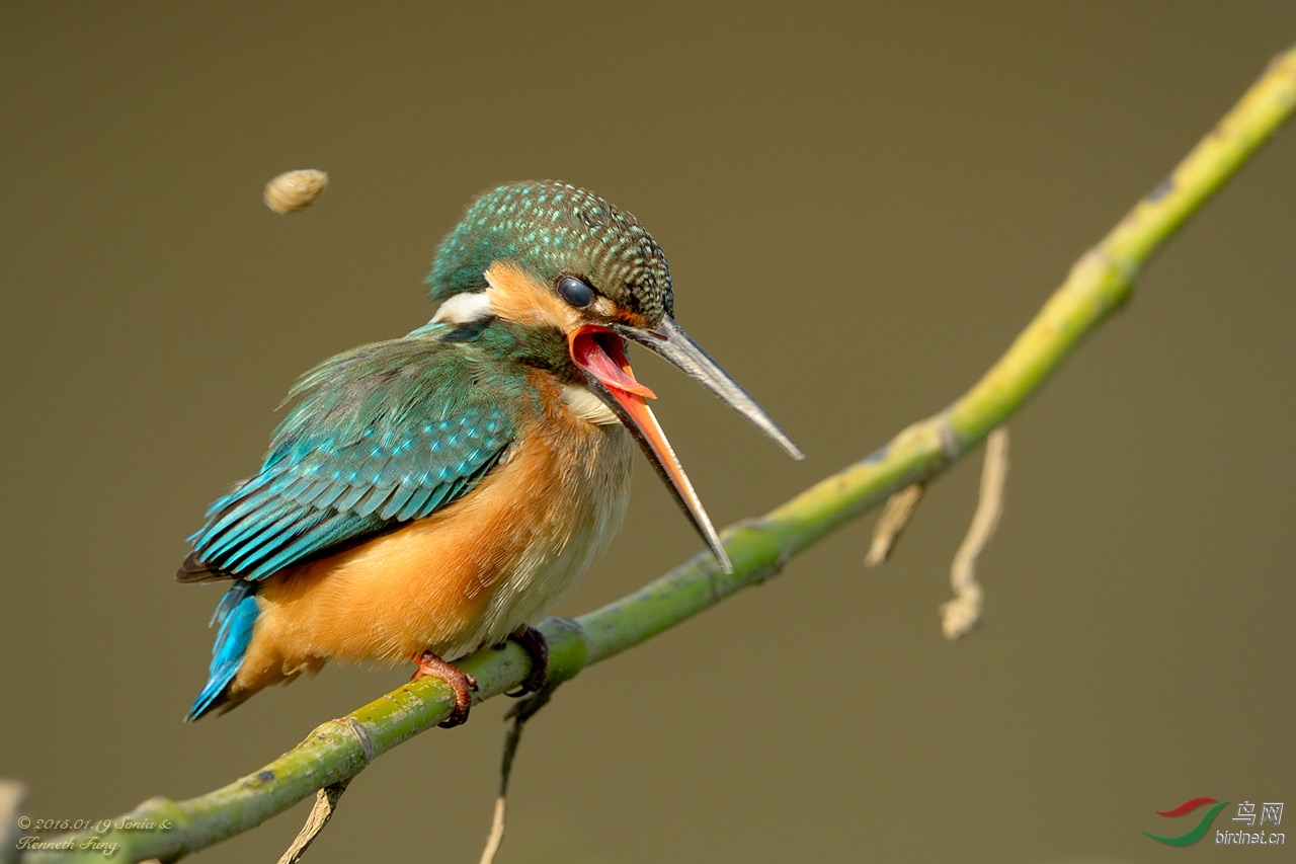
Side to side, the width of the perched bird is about 54 mm.
